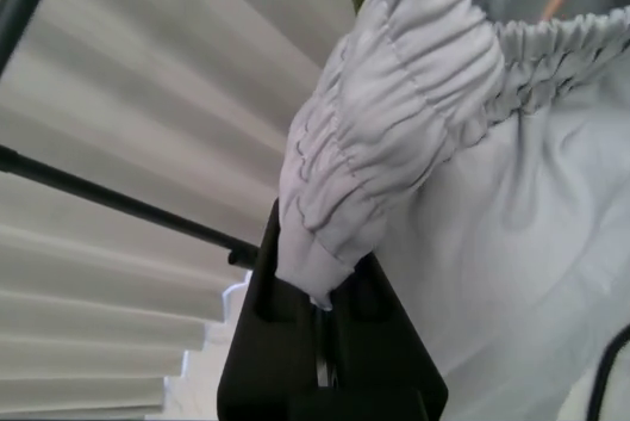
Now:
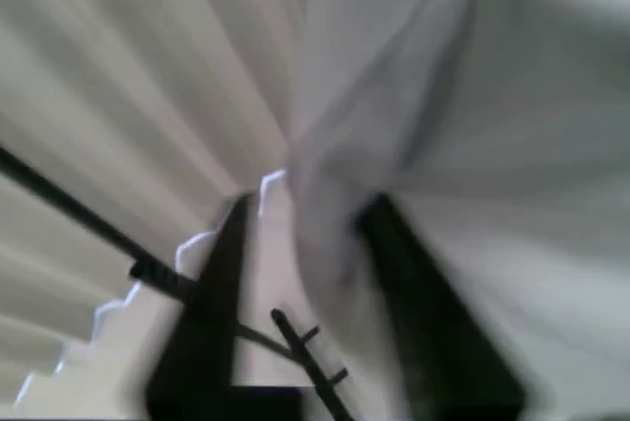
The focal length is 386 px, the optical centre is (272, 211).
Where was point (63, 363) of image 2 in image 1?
[208, 341]
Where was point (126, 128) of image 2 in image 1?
[203, 132]
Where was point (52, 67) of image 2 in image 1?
[131, 101]
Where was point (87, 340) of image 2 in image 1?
[221, 320]
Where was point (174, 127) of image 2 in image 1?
[242, 118]
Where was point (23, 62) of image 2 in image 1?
[108, 105]
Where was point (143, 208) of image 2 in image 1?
[236, 197]
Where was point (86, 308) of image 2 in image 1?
[214, 293]
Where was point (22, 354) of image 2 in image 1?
[174, 339]
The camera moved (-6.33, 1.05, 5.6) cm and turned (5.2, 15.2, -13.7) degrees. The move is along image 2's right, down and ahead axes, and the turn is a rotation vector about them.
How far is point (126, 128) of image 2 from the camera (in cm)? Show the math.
Match in image 1: (203, 132)
Lens distortion: small
Without the rotation = (203, 132) rotated by (-5.2, -15.2, 13.7) degrees = (111, 135)
Parallax in x = 111 - 126 = -15 px
Pixels from centre = 111 - 272 = -161 px
Depth = (focal length · move right - pixels from centre · move ahead) / parallax = (386 · (-6.33) - (-161) · 5.6) / (-15) = (-2443.38 - (-901.6)) / (-15) = -1541.78 / (-15) = 102.8 cm
